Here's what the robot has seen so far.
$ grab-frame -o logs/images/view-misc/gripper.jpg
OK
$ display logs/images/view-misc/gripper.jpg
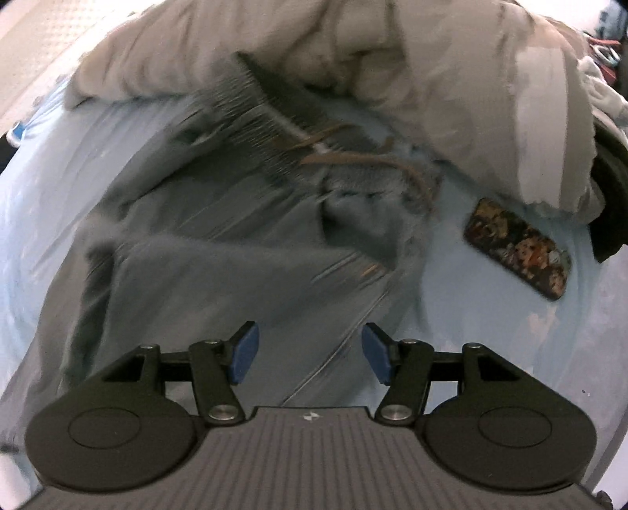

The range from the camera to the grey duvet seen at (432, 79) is 253 mm.
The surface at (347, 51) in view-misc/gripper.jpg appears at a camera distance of 300 mm.
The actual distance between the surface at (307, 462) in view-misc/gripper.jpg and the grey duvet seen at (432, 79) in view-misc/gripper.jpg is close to 338 mm.
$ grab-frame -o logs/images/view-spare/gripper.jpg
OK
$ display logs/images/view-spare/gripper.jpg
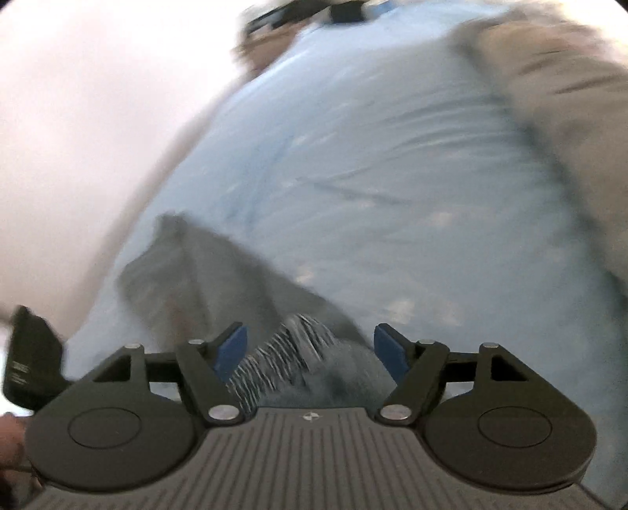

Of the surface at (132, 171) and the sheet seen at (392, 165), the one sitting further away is the surface at (132, 171).
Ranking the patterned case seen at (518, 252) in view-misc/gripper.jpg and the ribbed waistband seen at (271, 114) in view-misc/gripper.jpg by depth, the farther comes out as the ribbed waistband.
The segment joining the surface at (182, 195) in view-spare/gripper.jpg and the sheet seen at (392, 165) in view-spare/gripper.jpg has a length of 452 mm.
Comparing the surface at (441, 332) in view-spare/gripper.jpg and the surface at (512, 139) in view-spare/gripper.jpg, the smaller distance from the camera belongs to the surface at (441, 332) in view-spare/gripper.jpg.
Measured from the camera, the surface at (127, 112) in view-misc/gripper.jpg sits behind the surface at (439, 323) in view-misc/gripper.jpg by 234 mm.
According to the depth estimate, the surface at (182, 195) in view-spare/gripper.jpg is 599 mm from the camera.
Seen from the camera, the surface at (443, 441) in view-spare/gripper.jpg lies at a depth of 47 mm.
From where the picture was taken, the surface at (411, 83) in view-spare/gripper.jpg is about 501 mm away.
